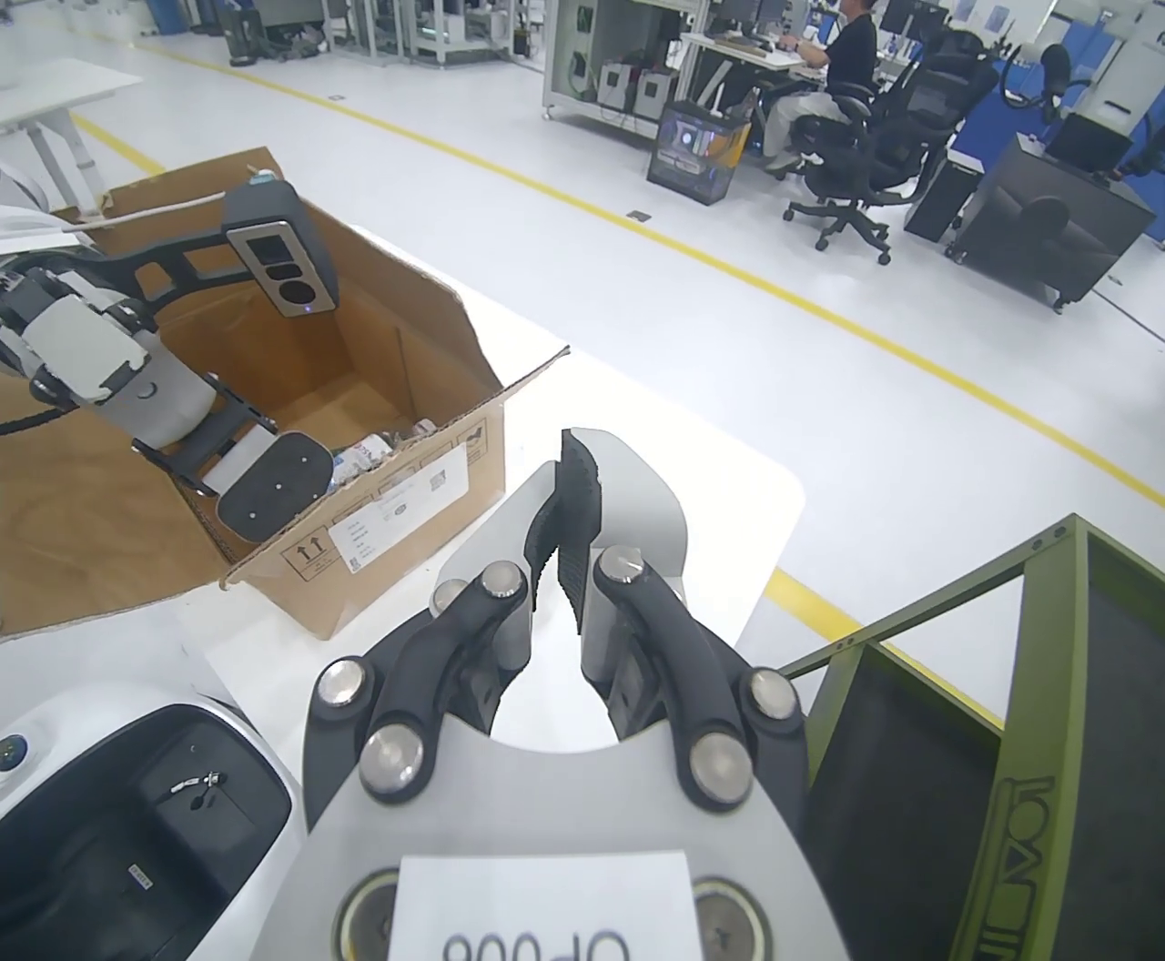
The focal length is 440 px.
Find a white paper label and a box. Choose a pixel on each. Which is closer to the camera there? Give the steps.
White paper label: at (426, 491), depth ≈ 36.9 cm
Box: at (98, 531), depth ≈ 25.2 cm
Comparison: 25.2 < 36.9
Answer: box
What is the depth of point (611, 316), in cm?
175.0
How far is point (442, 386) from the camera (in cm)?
44.2
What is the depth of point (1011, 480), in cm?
145.7
